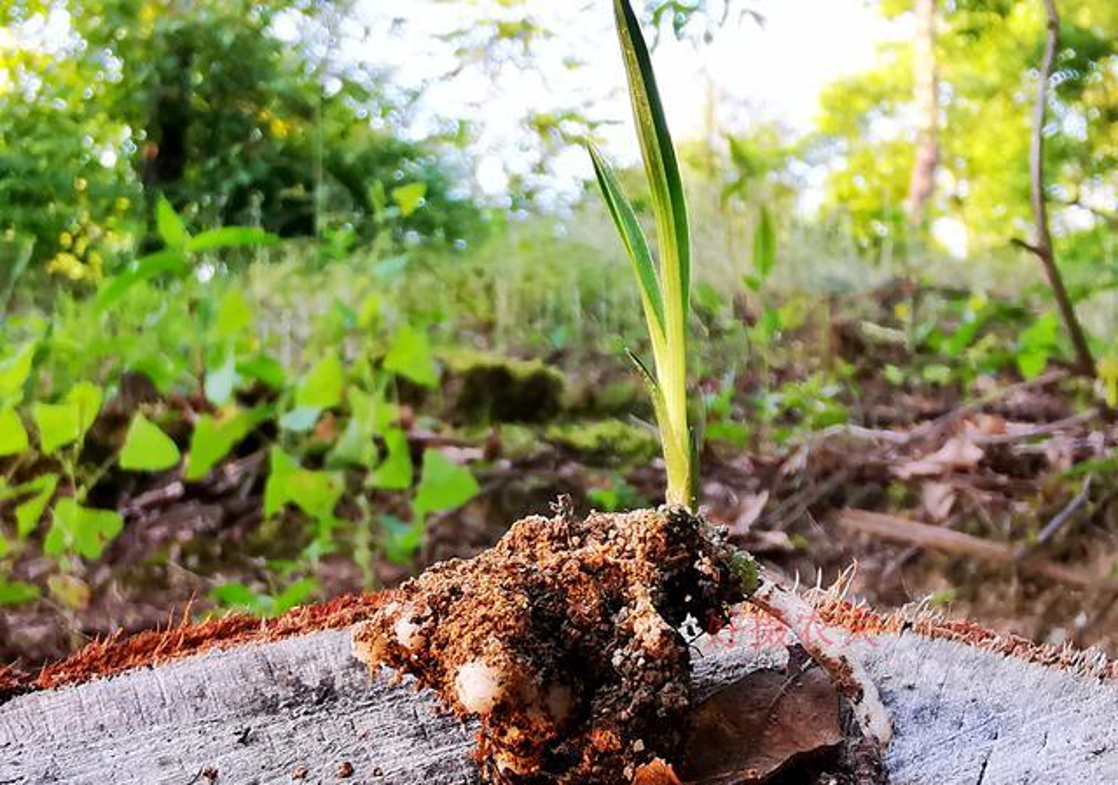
sensor-to-white root near [828, 656] distance: 30.6 cm
camera range to the grass blade near [631, 240]: 31.4 cm
measured depth of point [676, 242]: 30.7 cm
estimated 3D distance, the grass blade near [631, 240] to the white root near [828, 656]: 8.9 cm
estimated 3D distance, point [704, 570] to point [671, 366]: 4.1 cm
